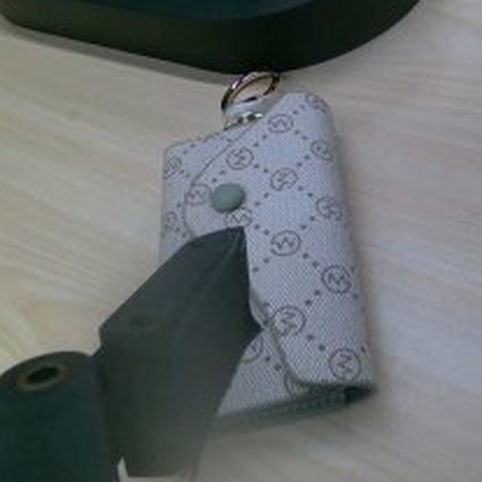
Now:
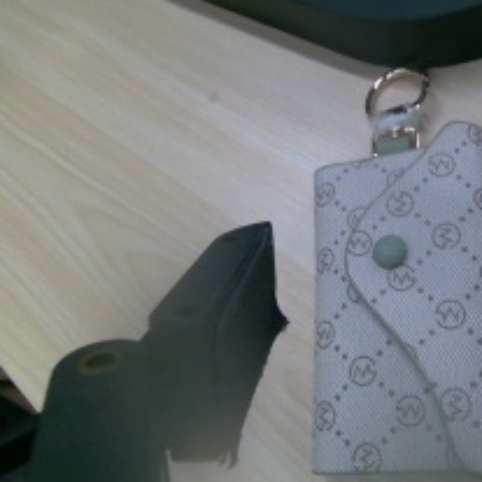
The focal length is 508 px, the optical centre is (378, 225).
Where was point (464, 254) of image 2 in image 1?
[301, 193]
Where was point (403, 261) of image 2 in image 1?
[241, 205]
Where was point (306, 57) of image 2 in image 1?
[168, 74]
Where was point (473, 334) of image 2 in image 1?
[308, 257]
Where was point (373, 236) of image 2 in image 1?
[212, 187]
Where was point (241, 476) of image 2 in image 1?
hidden
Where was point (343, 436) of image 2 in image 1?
hidden
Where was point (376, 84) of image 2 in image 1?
[232, 87]
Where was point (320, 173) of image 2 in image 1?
[168, 151]
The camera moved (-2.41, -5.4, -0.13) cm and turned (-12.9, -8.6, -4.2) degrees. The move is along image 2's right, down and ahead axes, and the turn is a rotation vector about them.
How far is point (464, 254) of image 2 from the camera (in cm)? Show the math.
In image 1: (301, 193)
Lens distortion: small
Without the rotation = (301, 193) rotated by (12.9, 8.6, 4.2) degrees = (383, 72)
Parallax in y = 72 - 254 = -182 px
Pixels from centre = 72 - 225 = -153 px
Depth = (focal length · move down - pixels from centre · move ahead) / parallax = (508 · (-5.4) - (-153) · (-0.13)) / (-182) = (-2743.2 - 19.89) / (-182) = -2763.09 / (-182) = 15.2 cm
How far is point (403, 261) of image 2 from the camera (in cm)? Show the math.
In image 1: (241, 205)
Lens distortion: small
Without the rotation = (241, 205) rotated by (12.9, 8.6, 4.2) degrees = (323, 82)
Parallax in y = 82 - 261 = -179 px
Pixels from centre = 82 - 225 = -143 px
Depth = (focal length · move down - pixels from centre · move ahead) / parallax = (508 · (-5.4) - (-143) · (-0.13)) / (-179) = (-2743.2 - 18.59) / (-179) = -2761.79 / (-179) = 15.4 cm
